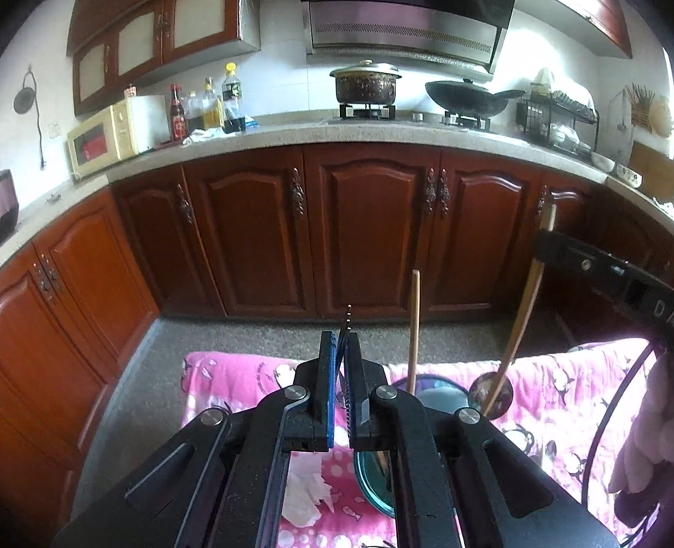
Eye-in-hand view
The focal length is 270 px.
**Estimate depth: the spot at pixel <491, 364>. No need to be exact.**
298 mm.

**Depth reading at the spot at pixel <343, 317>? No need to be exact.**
About 1074 mm.

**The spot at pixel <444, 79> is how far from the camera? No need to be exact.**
950 mm.

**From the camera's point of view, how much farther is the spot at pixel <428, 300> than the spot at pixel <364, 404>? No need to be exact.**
Approximately 928 mm.

